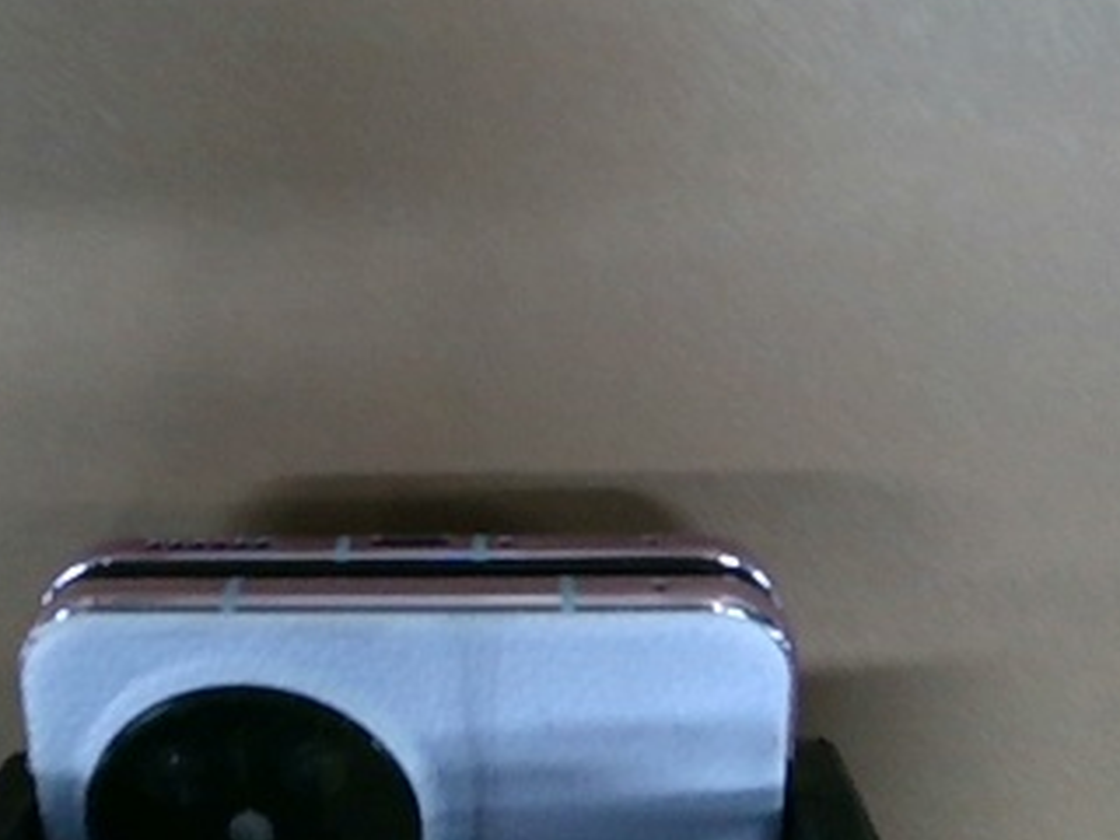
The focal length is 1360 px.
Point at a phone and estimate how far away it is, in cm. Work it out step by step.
Pixel: (404, 792)
Edges: (47, 831), (778, 831)
Size in the image = 778 - 47 = 731 px
Actual size: about 7.1 cm
Depth = focal length * actual size / size in the image = 1360 * 7.1 / 731 = 13.2 cm
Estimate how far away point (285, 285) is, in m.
0.151
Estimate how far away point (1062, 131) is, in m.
0.146
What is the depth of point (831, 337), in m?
0.151
